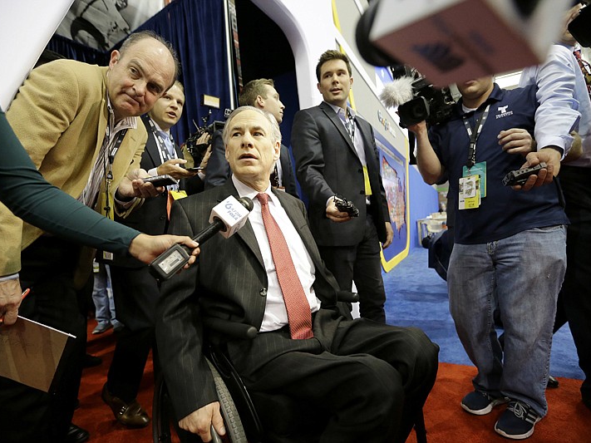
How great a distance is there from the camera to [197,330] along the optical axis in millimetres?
1180

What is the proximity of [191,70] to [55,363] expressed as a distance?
143 inches

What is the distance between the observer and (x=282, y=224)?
1.48m

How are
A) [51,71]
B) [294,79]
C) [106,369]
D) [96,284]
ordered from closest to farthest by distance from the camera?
[51,71]
[106,369]
[96,284]
[294,79]

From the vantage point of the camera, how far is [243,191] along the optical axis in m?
1.46

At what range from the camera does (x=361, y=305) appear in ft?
7.96

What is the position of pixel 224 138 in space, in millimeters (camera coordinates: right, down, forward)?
(-307, -356, 1565)

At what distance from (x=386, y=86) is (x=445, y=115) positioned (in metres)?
0.60

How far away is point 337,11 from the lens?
4.44 m

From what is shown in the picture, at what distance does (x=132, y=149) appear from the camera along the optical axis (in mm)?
1666

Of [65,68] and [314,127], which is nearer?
[65,68]

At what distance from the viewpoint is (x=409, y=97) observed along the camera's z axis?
4.16 feet

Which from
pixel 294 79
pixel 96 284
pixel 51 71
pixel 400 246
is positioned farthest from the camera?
pixel 400 246

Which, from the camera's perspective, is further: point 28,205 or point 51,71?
point 51,71

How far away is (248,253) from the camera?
4.21 ft

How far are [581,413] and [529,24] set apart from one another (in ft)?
7.29

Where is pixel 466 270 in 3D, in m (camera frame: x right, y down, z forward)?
(0.86, 0.25, 1.87)

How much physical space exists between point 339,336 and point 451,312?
930 mm

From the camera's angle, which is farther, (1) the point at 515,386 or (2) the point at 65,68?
(1) the point at 515,386

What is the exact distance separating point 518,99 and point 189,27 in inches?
138

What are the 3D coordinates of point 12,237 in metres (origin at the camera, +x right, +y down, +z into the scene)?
(-0.78, 0.04, 1.00)

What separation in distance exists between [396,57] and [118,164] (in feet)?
4.95

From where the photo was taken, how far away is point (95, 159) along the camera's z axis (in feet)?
4.27
